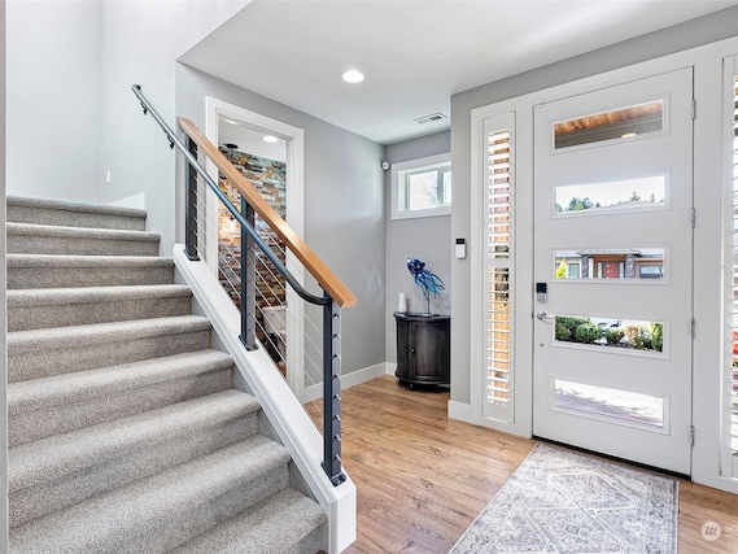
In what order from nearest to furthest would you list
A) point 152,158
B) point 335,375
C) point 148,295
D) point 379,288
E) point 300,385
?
point 335,375 → point 148,295 → point 152,158 → point 300,385 → point 379,288

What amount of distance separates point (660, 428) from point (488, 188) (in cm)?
194

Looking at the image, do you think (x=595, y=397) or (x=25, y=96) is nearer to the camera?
(x=595, y=397)

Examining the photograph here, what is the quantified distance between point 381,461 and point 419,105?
2875 mm

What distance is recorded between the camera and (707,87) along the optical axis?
7.14 feet

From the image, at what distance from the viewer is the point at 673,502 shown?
6.68ft

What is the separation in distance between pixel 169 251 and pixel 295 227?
114cm

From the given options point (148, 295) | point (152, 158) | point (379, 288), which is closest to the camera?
point (148, 295)

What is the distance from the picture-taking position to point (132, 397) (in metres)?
1.80

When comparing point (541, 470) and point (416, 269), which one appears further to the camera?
point (416, 269)

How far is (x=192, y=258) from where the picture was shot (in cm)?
263

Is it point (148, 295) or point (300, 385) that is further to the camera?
point (300, 385)

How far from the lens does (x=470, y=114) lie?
3.15 meters

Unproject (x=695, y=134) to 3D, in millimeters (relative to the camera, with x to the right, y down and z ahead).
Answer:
(1872, -817, 2209)

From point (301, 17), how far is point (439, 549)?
2.84 meters

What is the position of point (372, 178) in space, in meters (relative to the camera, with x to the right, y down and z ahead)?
(0.05, -1.11, 4.49)

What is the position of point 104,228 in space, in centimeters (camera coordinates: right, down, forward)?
(-183, -33, 281)

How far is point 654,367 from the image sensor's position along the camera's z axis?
7.75 ft

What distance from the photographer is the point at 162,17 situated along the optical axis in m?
2.86

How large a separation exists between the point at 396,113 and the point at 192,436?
309cm

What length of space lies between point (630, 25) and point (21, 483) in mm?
3556

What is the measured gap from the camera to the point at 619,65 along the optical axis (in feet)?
8.15

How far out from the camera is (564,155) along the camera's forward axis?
2681 millimetres
